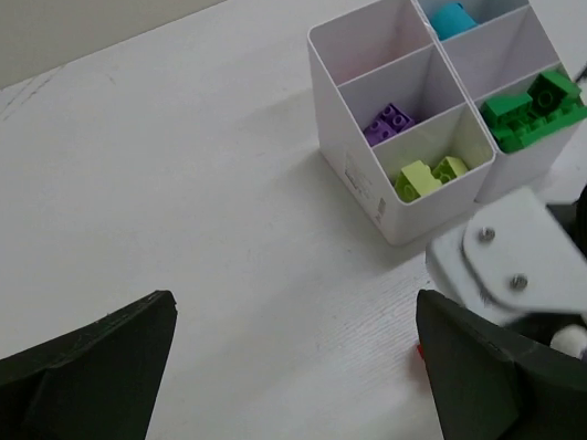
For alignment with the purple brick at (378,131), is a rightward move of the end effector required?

yes

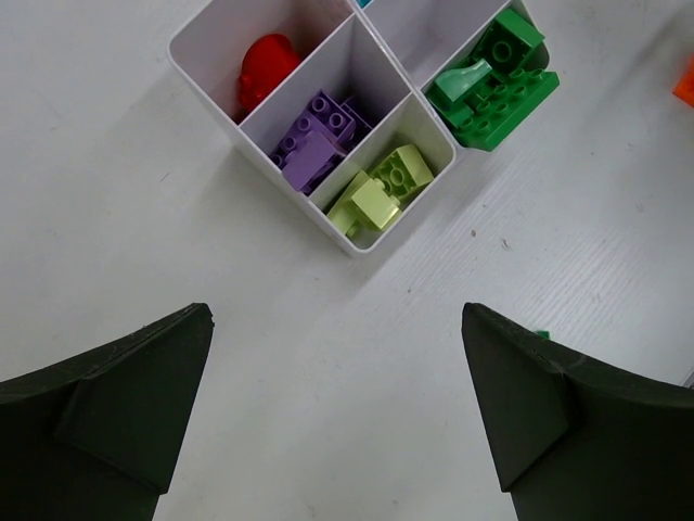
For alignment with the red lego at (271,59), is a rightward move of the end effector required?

no

